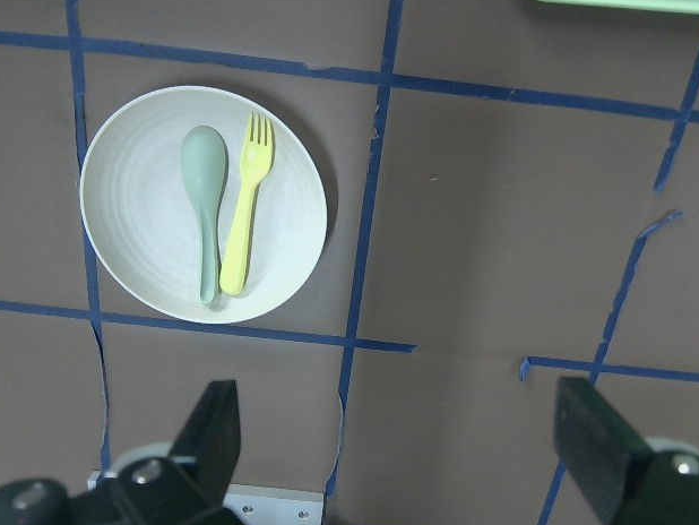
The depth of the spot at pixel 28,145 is four hundred thirty-seven millimetres.
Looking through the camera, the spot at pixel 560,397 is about one hundred thirty-nine millimetres away.
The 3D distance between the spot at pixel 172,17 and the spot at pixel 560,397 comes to three hundred eighty-eight millimetres.
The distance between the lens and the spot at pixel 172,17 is three hundred ninety-eight millimetres.
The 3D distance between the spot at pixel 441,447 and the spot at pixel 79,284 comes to three hundred eighty-five millimetres.
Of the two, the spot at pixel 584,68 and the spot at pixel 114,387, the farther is the spot at pixel 114,387.
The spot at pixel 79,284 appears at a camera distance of four hundred eighty-four millimetres.
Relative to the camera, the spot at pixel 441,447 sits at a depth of five hundred forty-three millimetres.
